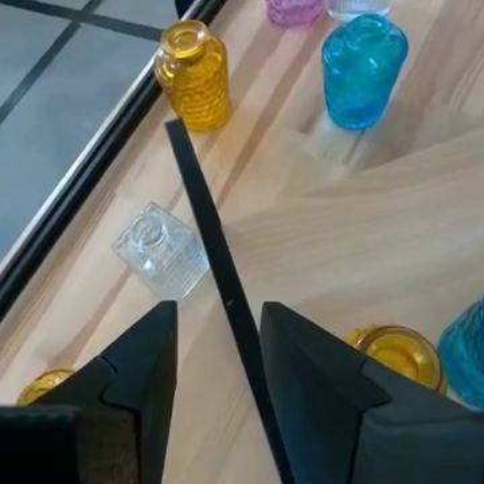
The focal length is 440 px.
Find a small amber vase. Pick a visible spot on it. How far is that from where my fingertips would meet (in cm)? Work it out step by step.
Where the fingertips would meet: pixel (226, 322), depth ≈ 11.0 cm
Small amber vase: pixel (190, 66), depth ≈ 40.4 cm
Ahead = object depth − fingertip depth = 40.4 − 11.0 = 29.4 cm
Right of the fingertips ≈ -0.6 cm
Down from the fingertips ≈ -18.6 cm
Total distance = √(ahead² + right² + down²) = √(29.4² + (-0.6)² + (-18.6)²) = 34.8 cm
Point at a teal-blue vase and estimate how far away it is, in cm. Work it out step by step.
Pixel: (366, 47)
Opposite edges: (323, 56), (395, 84)
Span in the image = √((395 − 323)² + (84 − 56)²) = 77 px
True span ≈ 6.8 cm
Depth = focal length × true span / span in the image = 440 × 6.8 / 77 = 38.9 cm
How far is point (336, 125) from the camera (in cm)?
43.8
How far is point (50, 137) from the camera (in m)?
1.74
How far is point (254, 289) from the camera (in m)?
0.34
